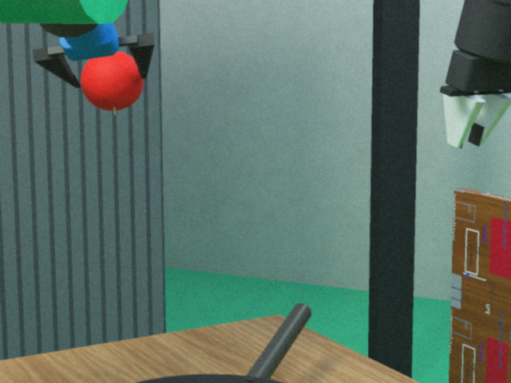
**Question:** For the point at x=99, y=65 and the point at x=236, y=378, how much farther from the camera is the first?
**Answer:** 0.26 m

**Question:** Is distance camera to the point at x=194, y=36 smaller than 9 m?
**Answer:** yes

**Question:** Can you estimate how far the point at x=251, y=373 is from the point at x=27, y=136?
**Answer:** 1.20 m

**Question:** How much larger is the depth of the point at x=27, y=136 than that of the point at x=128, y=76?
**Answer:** 0.82 m

